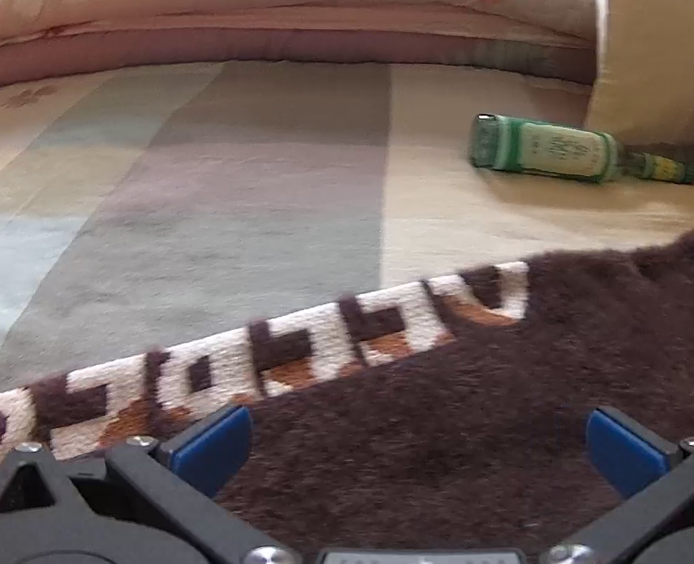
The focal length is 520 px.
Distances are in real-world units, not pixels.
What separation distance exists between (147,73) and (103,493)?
704 mm

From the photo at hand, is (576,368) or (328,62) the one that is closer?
(576,368)

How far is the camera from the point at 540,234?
34.9 cm

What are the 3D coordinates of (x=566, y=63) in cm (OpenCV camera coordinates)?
(29.9, -31.1, 63.1)

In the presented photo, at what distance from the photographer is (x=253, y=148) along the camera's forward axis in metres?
0.453

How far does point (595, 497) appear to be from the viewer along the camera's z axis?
18.0cm

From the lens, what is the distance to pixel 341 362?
0.808 feet

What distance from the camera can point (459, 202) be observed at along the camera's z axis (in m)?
0.382

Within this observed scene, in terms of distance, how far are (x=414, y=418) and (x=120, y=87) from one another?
0.612 m

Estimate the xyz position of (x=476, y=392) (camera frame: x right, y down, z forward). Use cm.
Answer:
(5.9, 5.1, 22.8)

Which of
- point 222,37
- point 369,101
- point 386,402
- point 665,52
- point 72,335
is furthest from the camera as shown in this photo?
point 222,37

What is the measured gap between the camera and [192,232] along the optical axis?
0.355 meters

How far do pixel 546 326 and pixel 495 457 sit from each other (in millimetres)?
88

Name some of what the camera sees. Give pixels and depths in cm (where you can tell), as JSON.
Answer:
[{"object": "striped bedspread", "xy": [185, 181], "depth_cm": 41.1}, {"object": "green glass bottle", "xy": [572, 157]}, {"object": "fuzzy brown sweater", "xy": [496, 416], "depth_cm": 21.8}, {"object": "folded quilt", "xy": [261, 1], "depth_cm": 61.6}]

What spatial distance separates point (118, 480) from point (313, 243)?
0.868ft

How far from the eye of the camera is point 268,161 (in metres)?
0.433

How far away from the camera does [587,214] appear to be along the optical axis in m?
0.376

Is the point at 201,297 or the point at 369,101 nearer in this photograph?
the point at 201,297
